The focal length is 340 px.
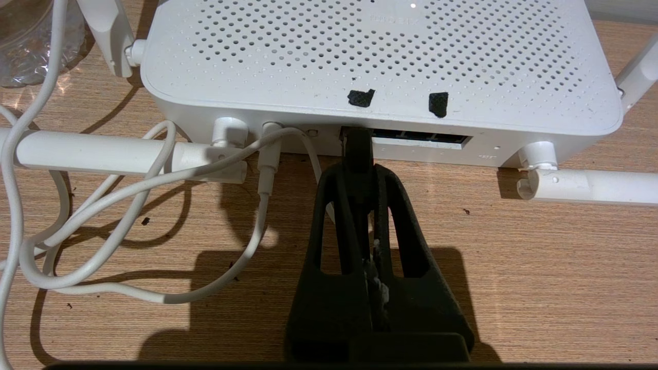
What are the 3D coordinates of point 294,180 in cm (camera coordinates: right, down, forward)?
(-1.6, -0.4, 15.5)

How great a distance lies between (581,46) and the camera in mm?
150

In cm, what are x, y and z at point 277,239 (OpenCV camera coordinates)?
(-2.2, 2.2, 14.4)

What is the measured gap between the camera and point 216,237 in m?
0.142

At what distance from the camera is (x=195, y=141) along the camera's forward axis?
15.4 centimetres

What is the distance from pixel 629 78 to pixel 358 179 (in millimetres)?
140

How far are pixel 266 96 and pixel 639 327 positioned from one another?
0.632 feet

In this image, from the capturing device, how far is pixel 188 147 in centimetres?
12.8

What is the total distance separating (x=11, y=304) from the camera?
0.126 metres

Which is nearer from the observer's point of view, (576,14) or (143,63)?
(143,63)

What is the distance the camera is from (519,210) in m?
0.162

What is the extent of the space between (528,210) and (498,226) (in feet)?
0.064

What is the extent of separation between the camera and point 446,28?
0.146 meters

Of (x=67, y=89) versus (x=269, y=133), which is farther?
(x=67, y=89)

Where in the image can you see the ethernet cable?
(313,156)

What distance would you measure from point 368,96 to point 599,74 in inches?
4.17

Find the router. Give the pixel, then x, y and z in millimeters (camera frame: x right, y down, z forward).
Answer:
[380,56], at (22, -56, 139)

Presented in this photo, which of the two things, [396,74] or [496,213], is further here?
[496,213]

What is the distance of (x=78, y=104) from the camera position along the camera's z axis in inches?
6.35
